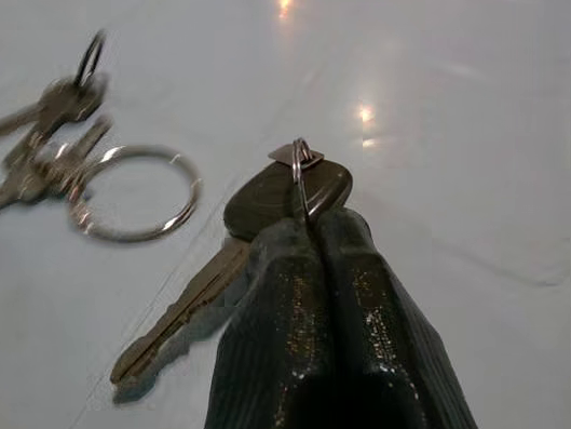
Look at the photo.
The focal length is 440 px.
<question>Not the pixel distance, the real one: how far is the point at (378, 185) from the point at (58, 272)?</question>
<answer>about 10.8 centimetres</answer>
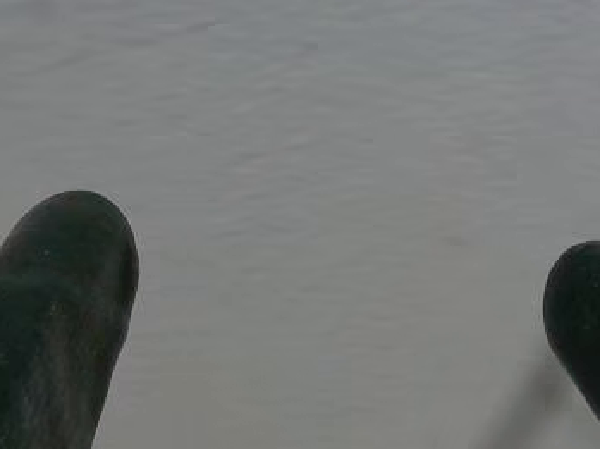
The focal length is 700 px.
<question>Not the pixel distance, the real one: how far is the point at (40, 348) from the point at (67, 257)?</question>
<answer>about 1.7 centimetres</answer>
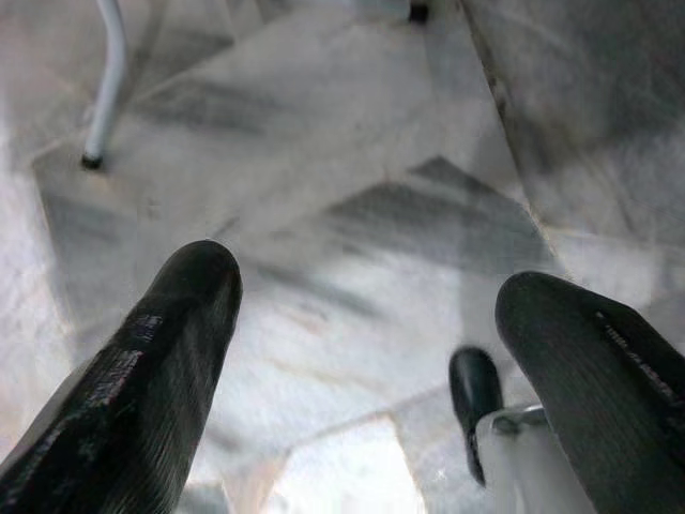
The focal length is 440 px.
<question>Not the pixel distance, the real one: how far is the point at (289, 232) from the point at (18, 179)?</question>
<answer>about 51.0 centimetres</answer>
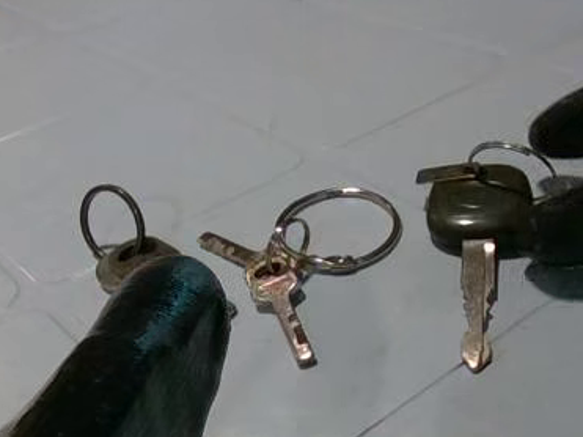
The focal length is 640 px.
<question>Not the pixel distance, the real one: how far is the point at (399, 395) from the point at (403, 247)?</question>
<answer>about 5.8 centimetres</answer>
